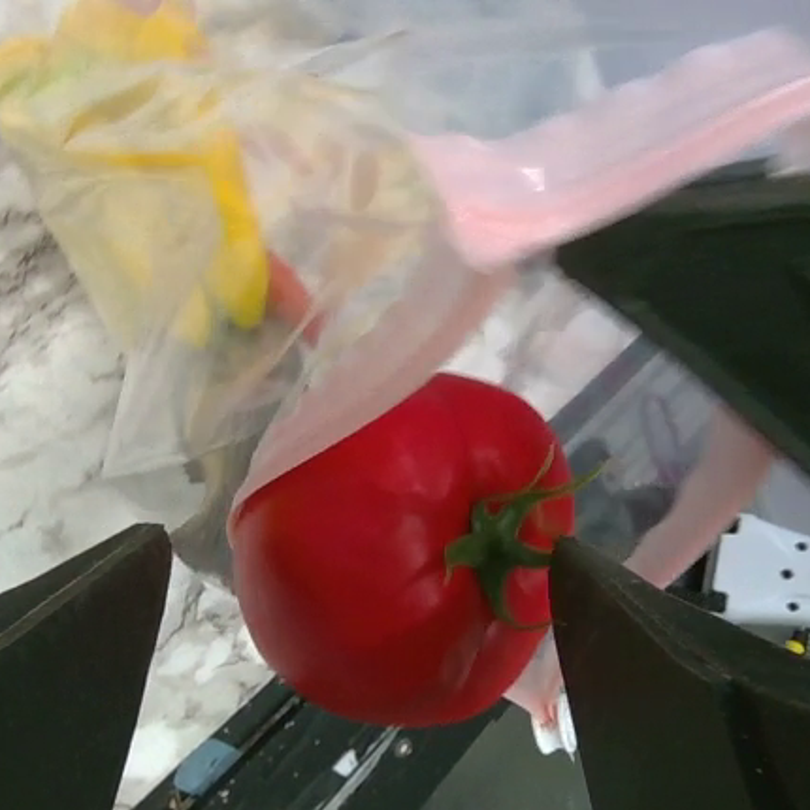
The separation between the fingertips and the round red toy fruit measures 0.009 metres.
